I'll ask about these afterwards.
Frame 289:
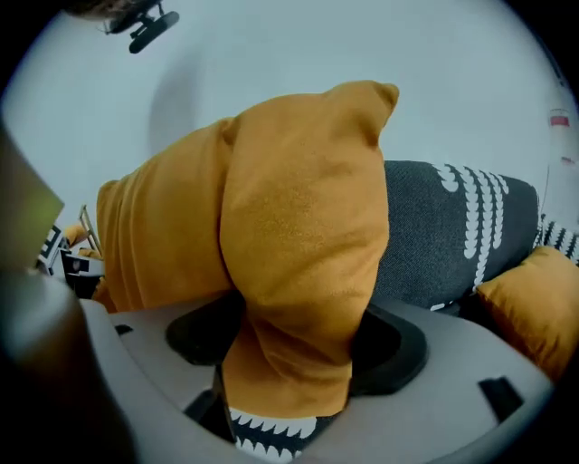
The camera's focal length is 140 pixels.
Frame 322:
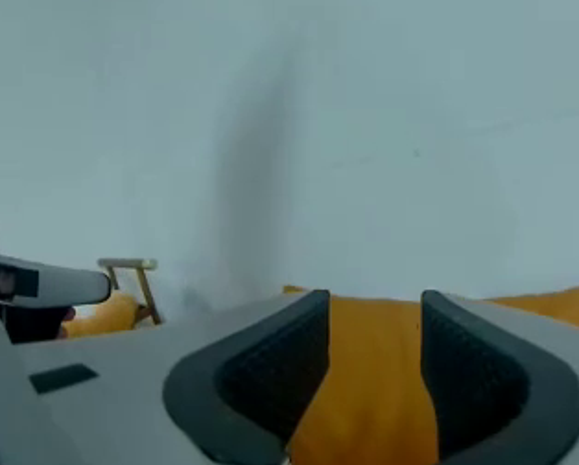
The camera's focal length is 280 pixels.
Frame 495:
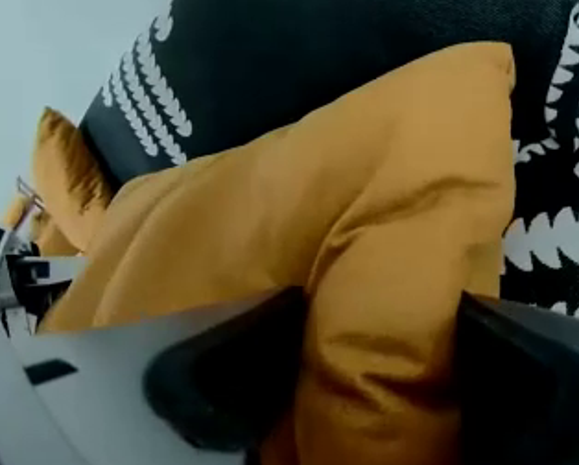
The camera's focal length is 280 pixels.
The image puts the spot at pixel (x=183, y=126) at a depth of 16 inches.
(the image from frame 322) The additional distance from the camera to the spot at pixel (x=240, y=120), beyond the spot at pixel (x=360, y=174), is 5 inches.
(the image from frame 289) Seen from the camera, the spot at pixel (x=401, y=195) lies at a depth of 7 inches.
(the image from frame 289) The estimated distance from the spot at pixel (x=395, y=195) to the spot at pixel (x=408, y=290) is 6 inches.
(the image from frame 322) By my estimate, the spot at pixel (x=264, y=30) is 20 inches from the camera.
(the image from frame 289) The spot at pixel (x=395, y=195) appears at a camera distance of 7 inches.
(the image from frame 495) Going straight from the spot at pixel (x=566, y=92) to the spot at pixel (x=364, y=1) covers 7 inches.
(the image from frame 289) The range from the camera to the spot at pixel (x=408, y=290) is 7 inches.
